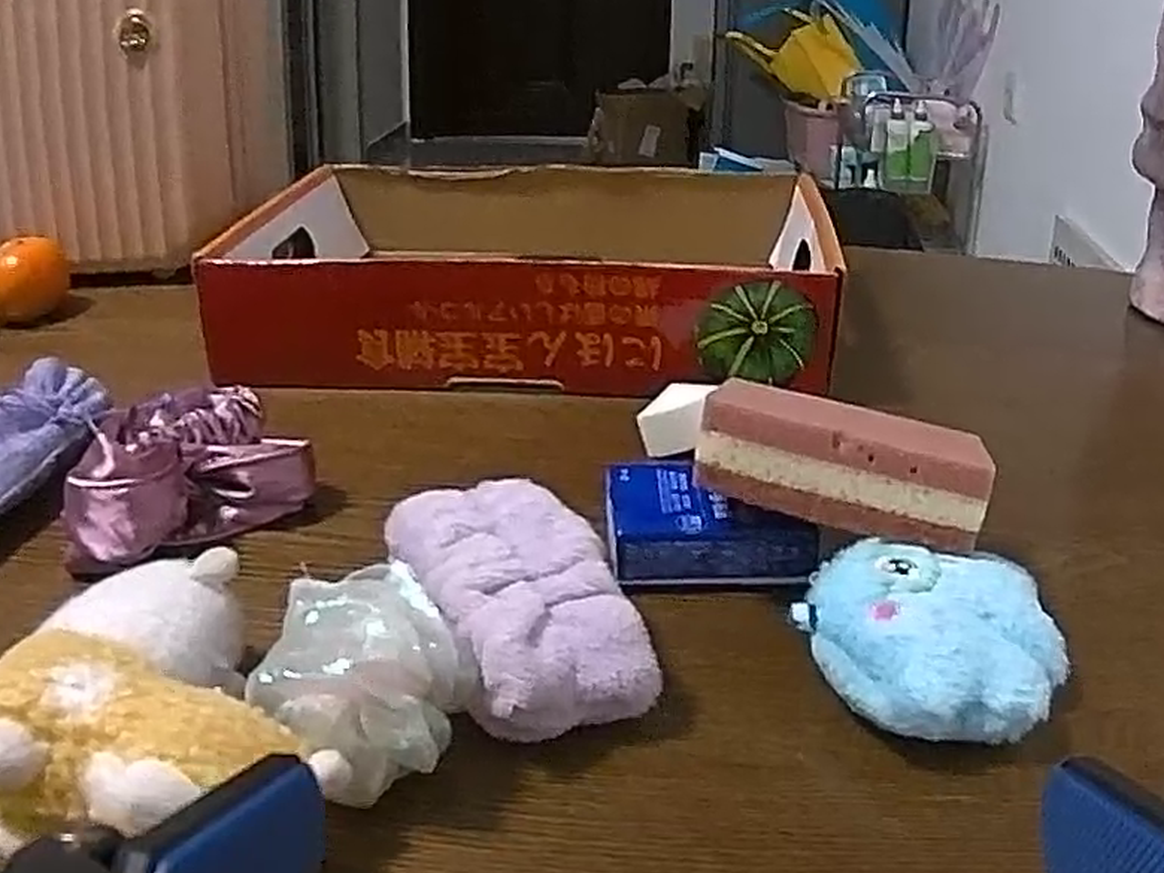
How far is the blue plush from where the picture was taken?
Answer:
12.9 inches
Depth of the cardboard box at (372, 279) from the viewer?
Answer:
20.7 inches
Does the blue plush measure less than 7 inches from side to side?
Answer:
Yes
